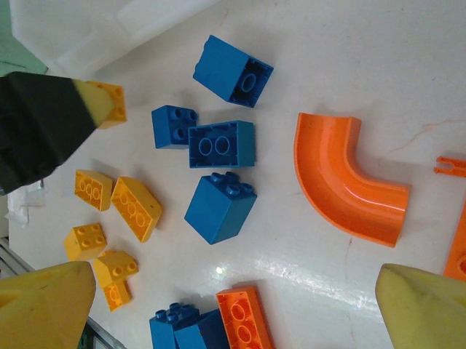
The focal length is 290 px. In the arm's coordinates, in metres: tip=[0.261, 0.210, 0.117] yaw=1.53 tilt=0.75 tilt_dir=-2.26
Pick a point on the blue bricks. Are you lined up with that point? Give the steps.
Blue bricks: at (218, 207)
Where the gripper would land, going straight down: (336, 223)
Offset right in the picture ≈ -0.069 m
Offset up in the picture ≈ 0.007 m
Picture right, in the arm's axes = (cos(yaw), sin(yaw)) = (cos(1.53), sin(1.53)) = (0.041, 0.999)
Picture up, in the arm's axes = (-sin(yaw), cos(yaw)) = (-0.999, 0.041)
Move = offset right × picture right + offset up × picture up = -0.069 × (0.041, 0.999) + 0.007 × (-0.999, 0.041) = (-0.010, -0.069) m
Goal = tip + move = (0.261, 0.210) + (-0.010, -0.069) = (0.251, 0.141) m
Distance to move = √((-0.010)² + (-0.069)²) = 0.070 m
Lined up (within 0.02 m)? 0.070 ≥ 0.02, so no
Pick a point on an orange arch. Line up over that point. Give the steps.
Orange arch: at (342, 182)
Where the gripper would land, going straight down: (336, 223)
Offset right in the picture ≈ 0.007 m
Offset up in the picture ≈ 0.027 m
Picture right, in the arm's axes = (cos(yaw), sin(yaw)) = (cos(1.53), sin(1.53)) = (0.041, 0.999)
Picture up, in the arm's axes = (-sin(yaw), cos(yaw)) = (-0.999, 0.041)
Move = offset right × picture right + offset up × picture up = 0.007 × (0.041, 0.999) + 0.027 × (-0.999, 0.041) = (-0.027, 0.008) m
Goal = tip + move = (0.261, 0.210) + (-0.027, 0.008) = (0.234, 0.218) m
Distance to move = √((-0.027)² + 0.008²) = 0.028 m
Lined up before the move (within 0.02 m)? 0.028 ≥ 0.02, so no
